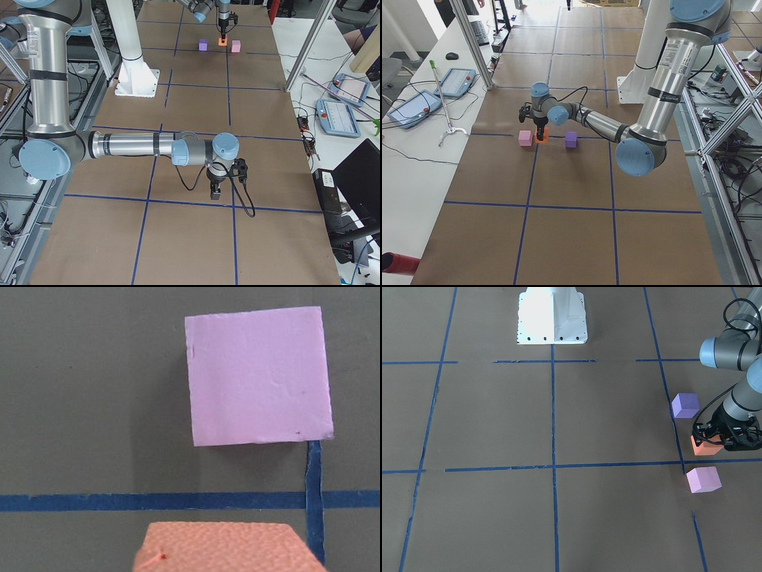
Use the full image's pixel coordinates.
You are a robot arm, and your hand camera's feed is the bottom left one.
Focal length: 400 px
Question: How far from the camera would you say the orange block at (233,563) is? No need to be exact.
Answer: 103 millimeters.

Question: how far away is the orange block at (233,563) from the pink block at (259,375)
No need to be exact.
Answer: 93 millimeters.

Question: how wide would u say the pink block at (259,375) is
No need to be exact.
Answer: 62 millimeters.

